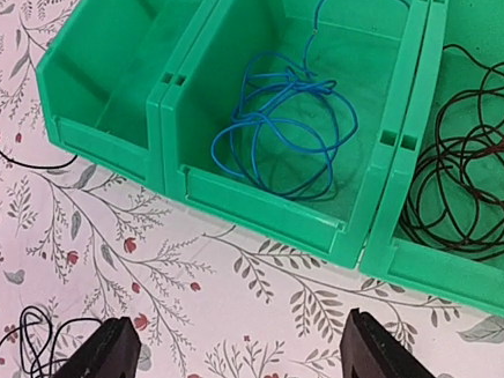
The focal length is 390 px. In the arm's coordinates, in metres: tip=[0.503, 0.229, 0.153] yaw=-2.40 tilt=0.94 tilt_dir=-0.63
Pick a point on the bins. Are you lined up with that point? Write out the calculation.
Bins: at (259, 207)
Going straight down, the gripper lands at: (300, 323)
Gap right in the picture ≈ -0.013 m
Gap up in the picture ≈ 0.064 m
Picture right, in the arm's axes = (cos(yaw), sin(yaw)) = (cos(-2.40), sin(-2.40)) = (-0.737, -0.675)
Picture up, in the arm's axes = (-sin(yaw), cos(yaw)) = (0.675, -0.737)
Move = gap right × picture right + gap up × picture up = -0.013 × (-0.737, -0.675) + 0.064 × (0.675, -0.737) = (0.053, -0.038) m
New position = tip + move = (0.503, 0.229) + (0.053, -0.038) = (0.556, 0.191) m
Length of the move = √(0.053² + (-0.038)²) = 0.065 m
Lined up (within 0.02 m)? 0.065 ≥ 0.02, so no
